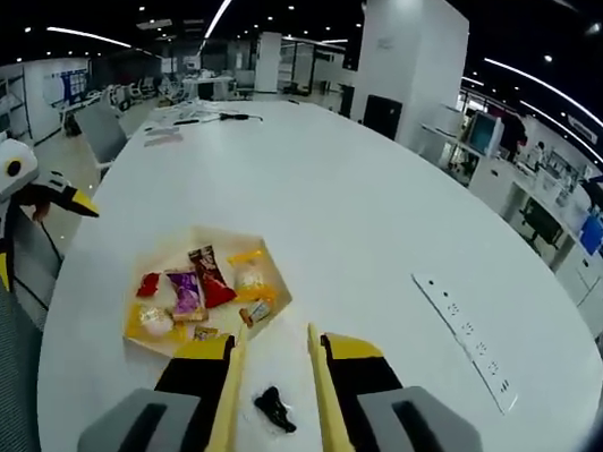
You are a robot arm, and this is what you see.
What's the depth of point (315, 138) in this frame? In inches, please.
34.6 in
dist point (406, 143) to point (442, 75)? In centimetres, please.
110.2 cm
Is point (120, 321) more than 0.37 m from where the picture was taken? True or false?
False
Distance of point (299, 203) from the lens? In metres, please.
0.486 m
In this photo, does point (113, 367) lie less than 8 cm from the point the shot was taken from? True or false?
False
